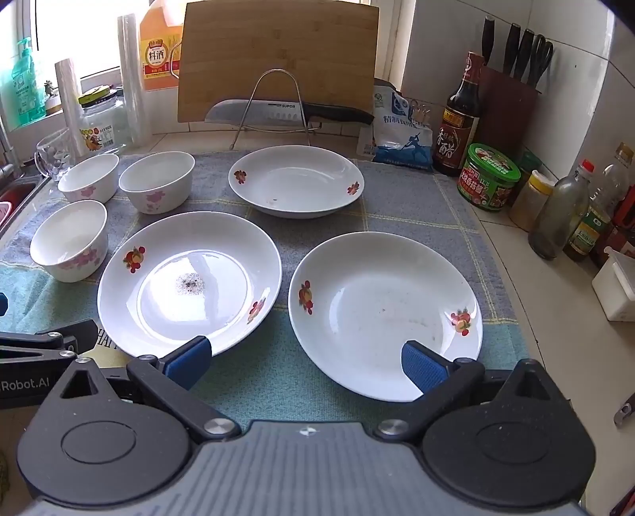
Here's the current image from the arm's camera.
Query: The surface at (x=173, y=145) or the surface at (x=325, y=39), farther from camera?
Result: the surface at (x=173, y=145)
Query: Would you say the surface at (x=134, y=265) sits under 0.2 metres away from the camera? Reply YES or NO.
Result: NO
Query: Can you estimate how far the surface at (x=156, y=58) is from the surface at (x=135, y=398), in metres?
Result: 0.655 metres
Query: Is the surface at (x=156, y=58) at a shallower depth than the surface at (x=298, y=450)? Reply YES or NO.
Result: NO
